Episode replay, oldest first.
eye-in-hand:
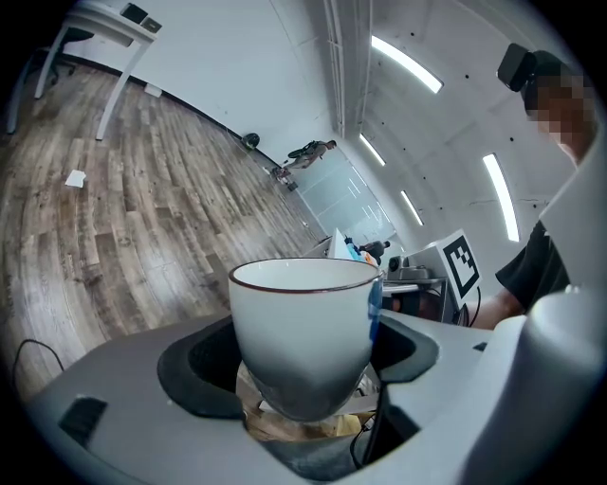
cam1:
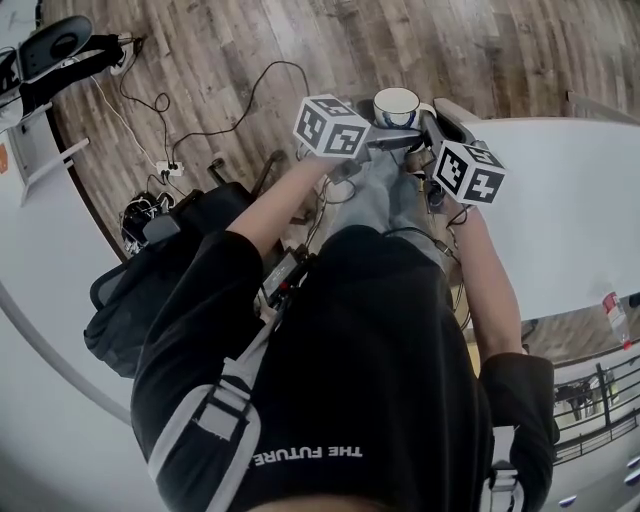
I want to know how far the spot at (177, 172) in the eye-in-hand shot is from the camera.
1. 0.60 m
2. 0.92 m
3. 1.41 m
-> 2.
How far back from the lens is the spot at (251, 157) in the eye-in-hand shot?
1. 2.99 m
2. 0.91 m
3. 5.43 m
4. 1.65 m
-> 1.
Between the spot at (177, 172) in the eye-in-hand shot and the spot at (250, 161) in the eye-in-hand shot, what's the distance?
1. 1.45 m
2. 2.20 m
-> 2.
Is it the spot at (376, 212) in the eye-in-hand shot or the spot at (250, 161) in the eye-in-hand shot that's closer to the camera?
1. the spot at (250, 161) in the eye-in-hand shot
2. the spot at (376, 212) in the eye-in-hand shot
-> 1.
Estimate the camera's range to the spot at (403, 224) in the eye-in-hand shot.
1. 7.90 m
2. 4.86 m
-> 2.
